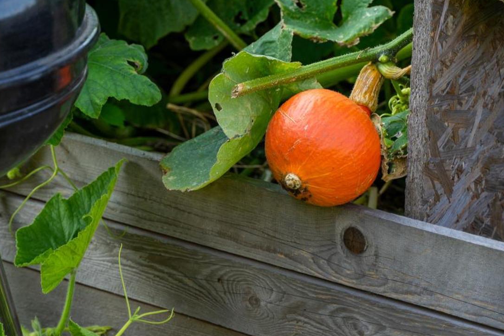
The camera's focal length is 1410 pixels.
**Can you estimate how far the large green leaf @ [232, 115] is from the hokkaido squash @ [326, 142] (centimeters)? Round it. Just the number.**
15

**How far is the spot at [460, 86] to the green stem @ [326, 66] (centimeters)? Round it. Just the number.**
20

**Estimate the real-world distance between the spot at [259, 311] and the spot at [143, 205]. Give it in centimeters. Round it. Just the number.**
24

**What's the range from the camera to the green stem @ [326, 66] (centimeters)? Round it. Just the number.**
208

**What distance is the hokkaido squash from the camera at (centimeters)? Round it. Just the number.**
198

**Tell me how far into the scene the spot at [460, 86] sits, measured from the camera. Give it in centimeters. Round it. Just the number.**
201

